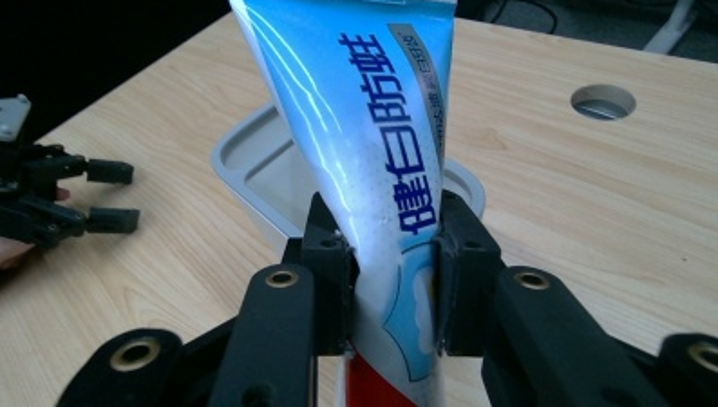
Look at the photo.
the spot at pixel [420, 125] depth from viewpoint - 8 cm
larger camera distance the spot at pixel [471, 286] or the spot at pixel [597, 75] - The spot at pixel [597, 75]
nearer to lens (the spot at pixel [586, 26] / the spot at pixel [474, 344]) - The spot at pixel [474, 344]
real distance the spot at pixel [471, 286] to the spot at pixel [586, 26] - 180 cm
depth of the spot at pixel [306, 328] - 6 cm
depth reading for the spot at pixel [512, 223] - 29 cm
